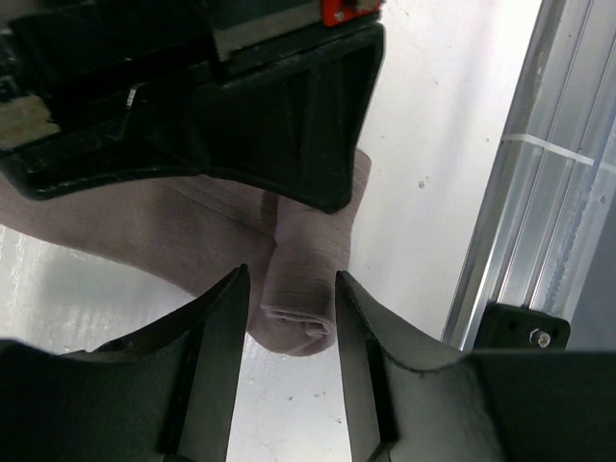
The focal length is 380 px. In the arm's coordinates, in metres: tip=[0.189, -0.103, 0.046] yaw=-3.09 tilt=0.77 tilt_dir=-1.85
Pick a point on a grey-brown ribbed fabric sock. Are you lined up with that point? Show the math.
Grey-brown ribbed fabric sock: pixel (185, 230)
Where the gripper would land if lowered vertically: (280, 266)
Offset right in the image ≈ -0.039 m
Offset up in the image ≈ 0.014 m
Image right, in the arm's axes = (cos(yaw), sin(yaw)) = (cos(-3.09), sin(-3.09)) = (-0.999, -0.052)
Image up, in the arm's axes = (-sin(yaw), cos(yaw)) = (0.052, -0.999)
Move = offset right × image right + offset up × image up = -0.039 × (-0.999, -0.052) + 0.014 × (0.052, -0.999) = (0.040, -0.012) m
Goal = tip + move = (0.189, -0.103) + (0.040, -0.012) = (0.229, -0.115) m
Length of the move = √(0.040² + (-0.012)²) = 0.042 m
Lined up (within 0.02 m)? 0.042 ≥ 0.02, so no
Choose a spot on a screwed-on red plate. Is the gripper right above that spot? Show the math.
Screwed-on red plate: pixel (345, 13)
Where the gripper would land if lowered vertically: (280, 266)
Offset right in the image ≈ 0.002 m
Offset up in the image ≈ 0.081 m
Image right, in the arm's axes = (cos(yaw), sin(yaw)) = (cos(-3.09), sin(-3.09)) = (-0.999, -0.052)
Image up, in the arm's axes = (-sin(yaw), cos(yaw)) = (0.052, -0.999)
Move = offset right × image right + offset up × image up = 0.002 × (-0.999, -0.052) + 0.081 × (0.052, -0.999) = (0.002, -0.081) m
Goal = tip + move = (0.189, -0.103) + (0.002, -0.081) = (0.191, -0.184) m
Length of the move = √(0.002² + (-0.081)²) = 0.081 m
Lined up (within 0.02 m)? 0.081 ≥ 0.02, so no
